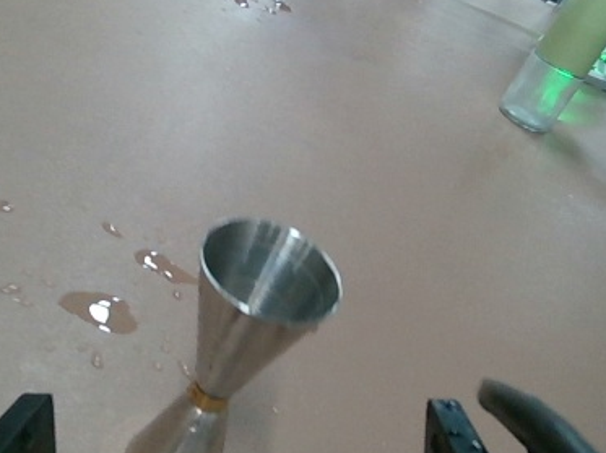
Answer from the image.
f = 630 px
How far are the fingers' ends from the metal jigger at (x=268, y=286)? -> Estimated at 63mm.
